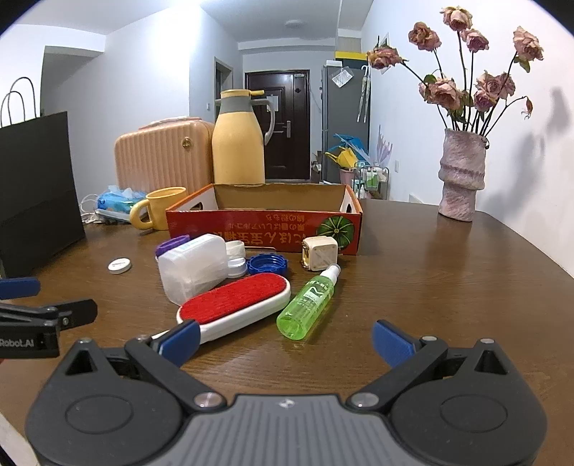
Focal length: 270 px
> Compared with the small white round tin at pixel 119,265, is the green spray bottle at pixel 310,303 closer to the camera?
Yes
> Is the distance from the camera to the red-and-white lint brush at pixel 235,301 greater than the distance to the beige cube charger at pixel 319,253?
No
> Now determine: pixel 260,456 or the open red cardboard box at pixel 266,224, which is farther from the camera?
The open red cardboard box at pixel 266,224
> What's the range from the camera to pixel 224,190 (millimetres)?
Approx. 623 millimetres
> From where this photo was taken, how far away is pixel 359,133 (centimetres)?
Approx. 282.6 centimetres
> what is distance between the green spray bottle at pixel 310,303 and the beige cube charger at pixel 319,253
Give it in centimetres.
Approx. 11.6 centimetres
